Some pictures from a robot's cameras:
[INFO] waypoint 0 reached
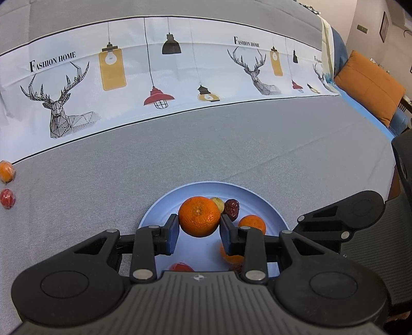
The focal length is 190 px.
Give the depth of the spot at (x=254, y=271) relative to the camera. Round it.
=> The depth is 6 cm.
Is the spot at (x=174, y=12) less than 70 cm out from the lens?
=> yes
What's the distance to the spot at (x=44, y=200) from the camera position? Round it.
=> The depth is 23 cm.
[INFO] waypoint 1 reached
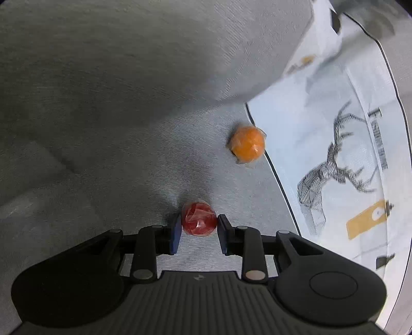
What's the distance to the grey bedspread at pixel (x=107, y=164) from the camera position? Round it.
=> Estimated at 15 cm.
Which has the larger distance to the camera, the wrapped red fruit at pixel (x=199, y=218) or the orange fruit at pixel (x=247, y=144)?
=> The orange fruit sits farther back.
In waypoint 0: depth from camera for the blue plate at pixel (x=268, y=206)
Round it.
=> About 26 cm from the camera.
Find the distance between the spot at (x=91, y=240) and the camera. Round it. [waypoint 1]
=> Maybe 8 cm.
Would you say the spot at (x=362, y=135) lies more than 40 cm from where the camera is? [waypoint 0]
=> yes
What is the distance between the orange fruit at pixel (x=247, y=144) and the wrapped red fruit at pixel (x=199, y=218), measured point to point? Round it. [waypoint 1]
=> About 10 cm apart.
